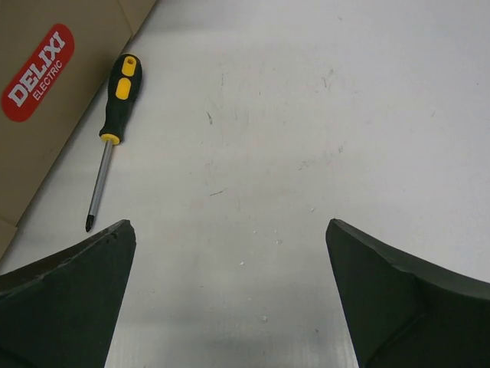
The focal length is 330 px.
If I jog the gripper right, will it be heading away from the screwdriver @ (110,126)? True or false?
true
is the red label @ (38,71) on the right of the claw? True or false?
false
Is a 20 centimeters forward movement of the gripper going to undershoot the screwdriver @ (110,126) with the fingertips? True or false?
false
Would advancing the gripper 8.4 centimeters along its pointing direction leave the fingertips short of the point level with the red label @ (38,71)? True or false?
true
